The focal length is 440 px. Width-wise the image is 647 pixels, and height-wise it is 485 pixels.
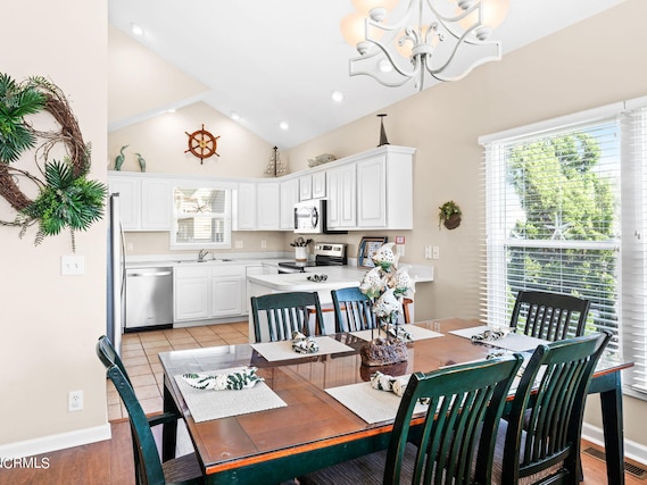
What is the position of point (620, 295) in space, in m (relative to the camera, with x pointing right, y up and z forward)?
(1.74, -0.31, 2.65)

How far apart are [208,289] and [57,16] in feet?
13.0

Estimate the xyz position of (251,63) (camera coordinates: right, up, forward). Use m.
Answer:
(-0.79, 1.97, 4.84)

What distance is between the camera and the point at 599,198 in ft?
9.09

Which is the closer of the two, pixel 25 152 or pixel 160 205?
pixel 25 152

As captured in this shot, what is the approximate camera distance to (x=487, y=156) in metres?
3.46

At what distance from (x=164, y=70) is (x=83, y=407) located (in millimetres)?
4236

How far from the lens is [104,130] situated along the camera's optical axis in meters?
2.74

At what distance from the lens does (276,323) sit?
243 cm

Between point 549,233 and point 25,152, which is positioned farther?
point 549,233

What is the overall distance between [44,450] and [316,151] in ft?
14.8

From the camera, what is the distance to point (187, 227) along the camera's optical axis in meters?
6.42

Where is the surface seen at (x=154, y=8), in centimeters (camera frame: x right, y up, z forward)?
(-171, 236, 443)

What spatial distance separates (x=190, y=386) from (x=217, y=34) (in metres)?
4.00

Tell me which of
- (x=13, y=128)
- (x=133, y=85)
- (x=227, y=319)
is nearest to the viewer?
(x=13, y=128)

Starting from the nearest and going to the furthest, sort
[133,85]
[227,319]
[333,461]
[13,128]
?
1. [333,461]
2. [13,128]
3. [133,85]
4. [227,319]

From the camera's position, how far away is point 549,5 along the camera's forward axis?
2.78 m

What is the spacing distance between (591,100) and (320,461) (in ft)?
8.80

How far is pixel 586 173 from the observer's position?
2.84m

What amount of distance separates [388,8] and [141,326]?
16.9ft

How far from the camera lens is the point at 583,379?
1663 millimetres

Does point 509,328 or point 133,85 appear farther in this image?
point 133,85

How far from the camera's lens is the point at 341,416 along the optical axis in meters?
1.37
